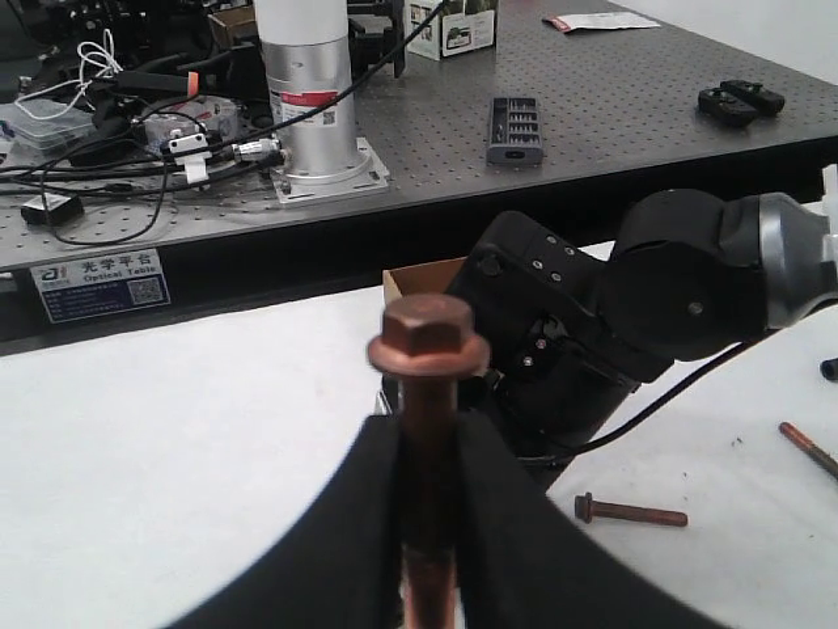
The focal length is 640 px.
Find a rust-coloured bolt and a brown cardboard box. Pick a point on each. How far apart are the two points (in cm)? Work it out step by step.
Rust-coloured bolt: pixel (589, 510), depth ≈ 43.0 cm
Brown cardboard box: pixel (432, 275), depth ≈ 62.9 cm
Offset across the image ≈ 18.7 cm
Depth offset = 62.9 − 43.0 = 19.9 cm
Straight-line distance = √(offset across the image² + depth offset²) = √(18.7² + 19.9²) = 27.3 cm
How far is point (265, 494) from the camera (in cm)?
46.1
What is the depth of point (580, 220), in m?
0.786
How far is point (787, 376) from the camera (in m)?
0.551
